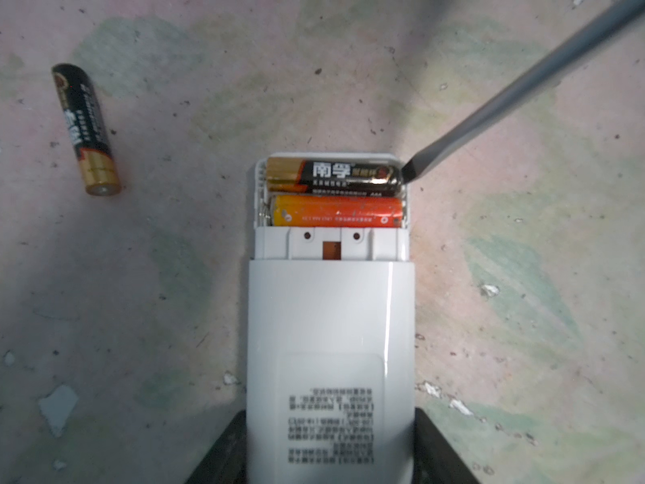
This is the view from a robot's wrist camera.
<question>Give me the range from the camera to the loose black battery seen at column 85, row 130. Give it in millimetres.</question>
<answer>Approximately 99 millimetres</answer>
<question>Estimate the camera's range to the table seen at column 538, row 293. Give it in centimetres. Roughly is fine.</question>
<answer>Approximately 10 centimetres</answer>
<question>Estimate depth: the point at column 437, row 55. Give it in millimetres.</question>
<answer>Approximately 109 millimetres</answer>
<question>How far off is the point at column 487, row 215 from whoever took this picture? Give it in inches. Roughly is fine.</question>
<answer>Approximately 4 inches</answer>
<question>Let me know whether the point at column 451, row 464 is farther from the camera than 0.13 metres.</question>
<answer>Nope</answer>
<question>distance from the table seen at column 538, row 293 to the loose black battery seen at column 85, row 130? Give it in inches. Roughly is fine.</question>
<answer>Approximately 7 inches</answer>
